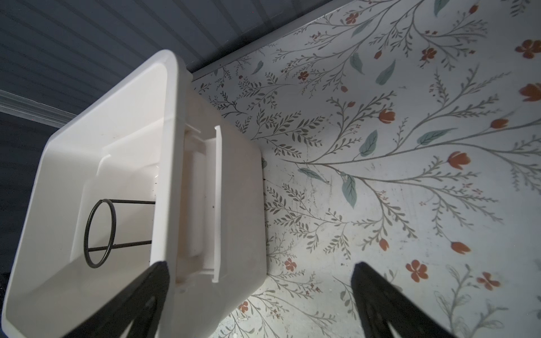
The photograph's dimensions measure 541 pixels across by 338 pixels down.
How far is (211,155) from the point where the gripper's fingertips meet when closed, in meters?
0.09

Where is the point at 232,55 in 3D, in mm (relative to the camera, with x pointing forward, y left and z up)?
(392, 57, 212)

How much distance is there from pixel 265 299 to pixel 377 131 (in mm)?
238

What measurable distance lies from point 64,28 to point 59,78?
0.21m

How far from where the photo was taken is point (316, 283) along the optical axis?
0.22m

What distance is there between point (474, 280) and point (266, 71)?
0.34 metres

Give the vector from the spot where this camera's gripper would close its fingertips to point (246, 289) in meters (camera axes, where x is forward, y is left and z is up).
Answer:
(0.105, 0.013, -0.073)

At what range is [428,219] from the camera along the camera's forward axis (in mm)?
181

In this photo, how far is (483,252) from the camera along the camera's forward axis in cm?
15.9

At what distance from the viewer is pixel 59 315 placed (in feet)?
0.84

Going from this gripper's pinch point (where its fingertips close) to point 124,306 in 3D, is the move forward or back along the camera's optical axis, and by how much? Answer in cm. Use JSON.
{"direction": "back", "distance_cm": 3.0}

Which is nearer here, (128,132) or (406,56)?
(406,56)

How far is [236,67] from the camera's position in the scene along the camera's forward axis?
0.36m

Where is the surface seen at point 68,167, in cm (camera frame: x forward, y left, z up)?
(31.1, 31.5, -0.4)

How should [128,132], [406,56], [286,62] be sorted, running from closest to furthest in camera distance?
1. [406,56]
2. [128,132]
3. [286,62]

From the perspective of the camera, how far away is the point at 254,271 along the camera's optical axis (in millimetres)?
215

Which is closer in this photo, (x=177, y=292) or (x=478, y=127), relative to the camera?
(x=177, y=292)

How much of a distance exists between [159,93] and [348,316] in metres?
0.29

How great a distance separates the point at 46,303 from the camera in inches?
10.03

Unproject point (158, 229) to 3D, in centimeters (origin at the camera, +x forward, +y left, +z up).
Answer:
(11.5, 6.2, -3.7)

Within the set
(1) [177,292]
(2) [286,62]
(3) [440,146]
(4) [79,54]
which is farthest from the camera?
(4) [79,54]

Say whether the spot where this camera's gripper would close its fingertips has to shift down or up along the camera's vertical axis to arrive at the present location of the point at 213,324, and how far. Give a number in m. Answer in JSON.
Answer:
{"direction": "down", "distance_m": 0.067}

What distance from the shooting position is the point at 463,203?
0.17 m

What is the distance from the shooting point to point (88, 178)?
330mm

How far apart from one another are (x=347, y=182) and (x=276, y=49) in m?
0.24

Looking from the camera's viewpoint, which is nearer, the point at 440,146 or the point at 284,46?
the point at 440,146

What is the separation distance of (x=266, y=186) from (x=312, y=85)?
0.498ft
